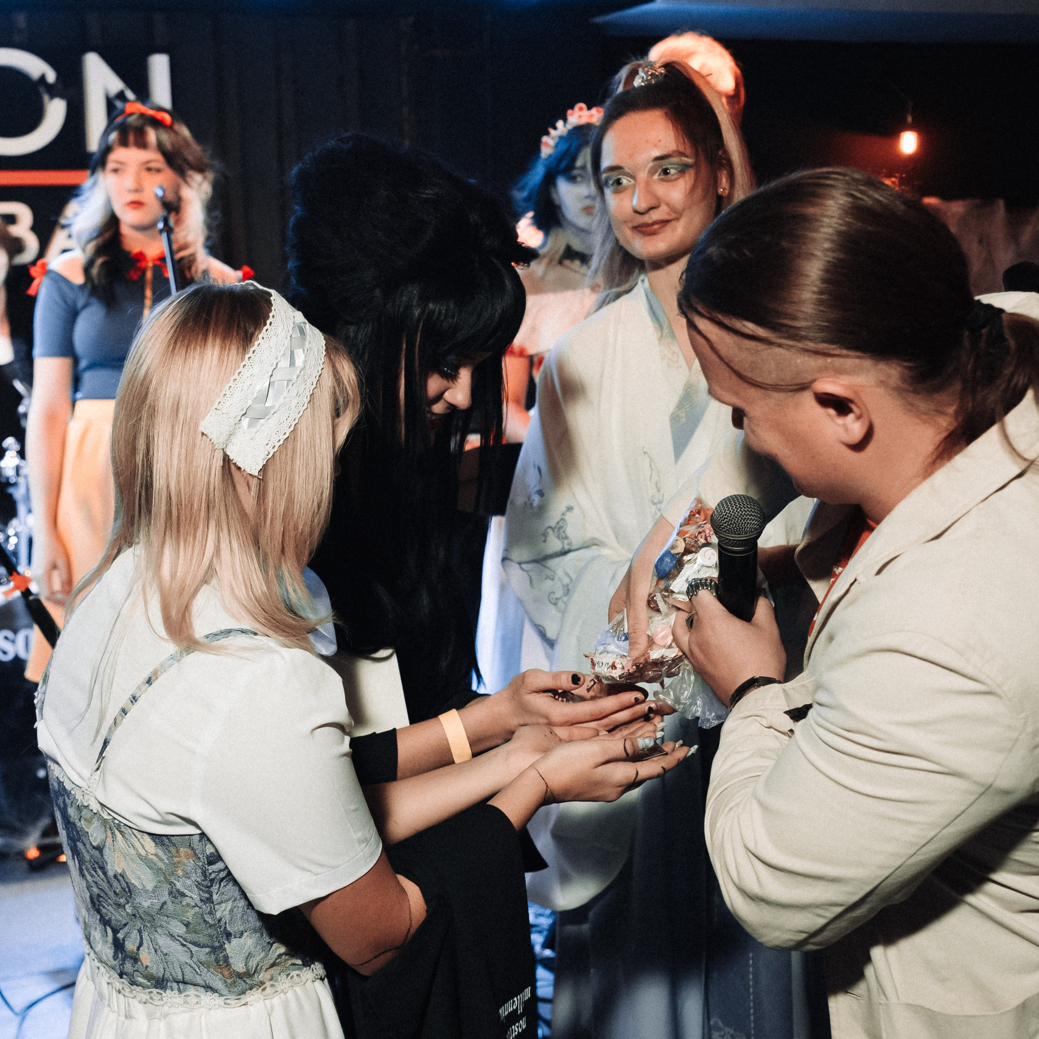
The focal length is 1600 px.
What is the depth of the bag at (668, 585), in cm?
157.0
